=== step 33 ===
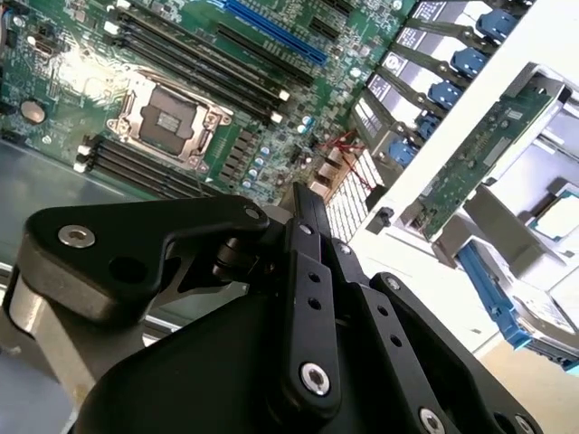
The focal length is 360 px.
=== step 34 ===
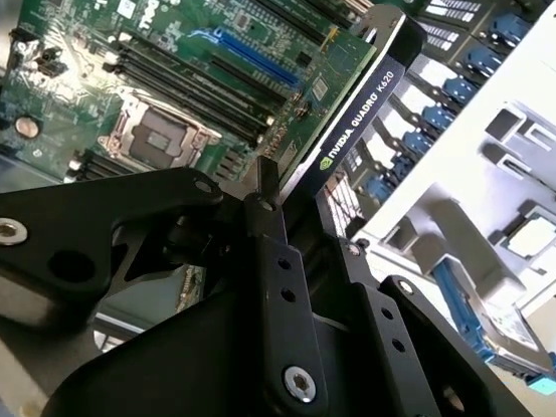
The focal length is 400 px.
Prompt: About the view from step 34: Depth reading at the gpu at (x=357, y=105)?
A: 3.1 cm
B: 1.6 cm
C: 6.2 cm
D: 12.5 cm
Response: D

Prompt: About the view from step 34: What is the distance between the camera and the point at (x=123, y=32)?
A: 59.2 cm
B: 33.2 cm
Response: B

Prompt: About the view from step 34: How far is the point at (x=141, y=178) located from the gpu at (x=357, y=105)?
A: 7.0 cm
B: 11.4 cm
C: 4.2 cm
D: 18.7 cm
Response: A

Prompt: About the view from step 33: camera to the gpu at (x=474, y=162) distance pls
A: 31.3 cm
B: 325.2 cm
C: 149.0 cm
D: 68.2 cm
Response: A

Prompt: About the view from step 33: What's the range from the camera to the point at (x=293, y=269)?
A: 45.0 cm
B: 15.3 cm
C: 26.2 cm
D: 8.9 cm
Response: D

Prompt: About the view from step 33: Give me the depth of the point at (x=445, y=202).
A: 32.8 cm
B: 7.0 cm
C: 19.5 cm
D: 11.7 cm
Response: A

